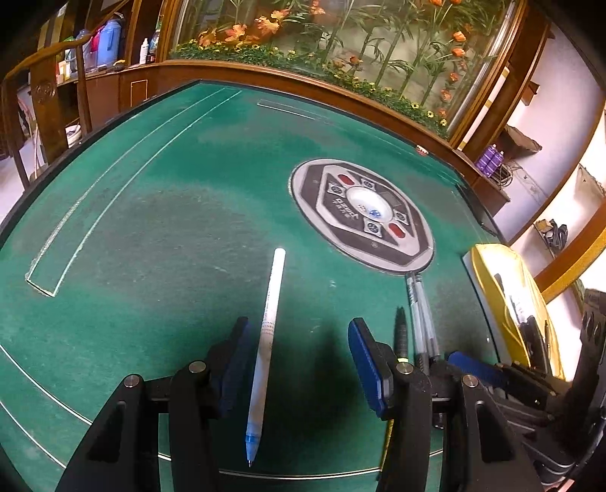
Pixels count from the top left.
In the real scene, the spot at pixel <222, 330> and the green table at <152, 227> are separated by 10.3 centimetres, point to point.
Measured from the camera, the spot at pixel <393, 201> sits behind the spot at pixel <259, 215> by 9.2 centimetres.
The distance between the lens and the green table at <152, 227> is 15.8 centimetres.
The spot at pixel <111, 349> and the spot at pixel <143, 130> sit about 30.3 centimetres from each other.
